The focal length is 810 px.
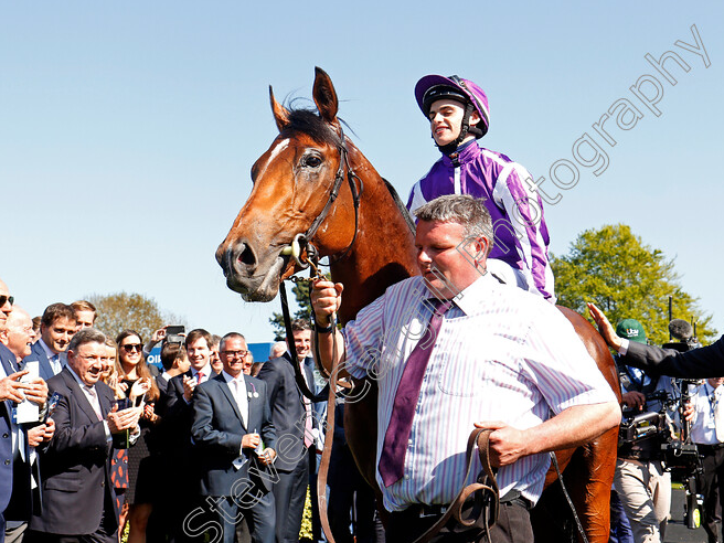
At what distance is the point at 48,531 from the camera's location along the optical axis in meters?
5.44

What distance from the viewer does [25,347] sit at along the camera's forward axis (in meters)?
6.12

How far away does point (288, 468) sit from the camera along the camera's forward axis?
775 cm

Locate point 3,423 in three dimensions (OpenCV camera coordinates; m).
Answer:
(-2.12, 0.90, 4.76)

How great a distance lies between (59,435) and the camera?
219 inches

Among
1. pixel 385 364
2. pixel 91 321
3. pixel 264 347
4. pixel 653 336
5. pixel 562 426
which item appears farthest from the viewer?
pixel 653 336

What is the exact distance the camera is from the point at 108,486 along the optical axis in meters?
5.84

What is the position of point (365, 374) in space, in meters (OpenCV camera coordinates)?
(0.02, 0.43, 3.39)

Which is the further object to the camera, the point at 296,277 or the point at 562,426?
the point at 296,277

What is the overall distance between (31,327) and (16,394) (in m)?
1.82

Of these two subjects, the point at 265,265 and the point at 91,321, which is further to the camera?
the point at 91,321

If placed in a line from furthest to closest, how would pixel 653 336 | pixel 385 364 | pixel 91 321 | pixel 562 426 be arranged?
pixel 653 336, pixel 91 321, pixel 385 364, pixel 562 426

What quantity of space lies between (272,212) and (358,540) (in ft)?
17.9

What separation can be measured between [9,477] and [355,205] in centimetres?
273

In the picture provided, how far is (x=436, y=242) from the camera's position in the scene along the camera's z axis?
9.69 feet

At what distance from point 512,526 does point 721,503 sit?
9102 millimetres

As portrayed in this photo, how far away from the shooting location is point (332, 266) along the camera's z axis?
375 centimetres

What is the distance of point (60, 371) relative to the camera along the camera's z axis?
21.1ft

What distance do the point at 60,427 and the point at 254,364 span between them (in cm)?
635

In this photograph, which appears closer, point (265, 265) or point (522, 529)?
point (522, 529)

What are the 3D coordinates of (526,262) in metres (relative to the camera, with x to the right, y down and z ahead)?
(0.82, -0.05, 4.07)

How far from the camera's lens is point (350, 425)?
3.59 meters

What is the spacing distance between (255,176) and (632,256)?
3987cm
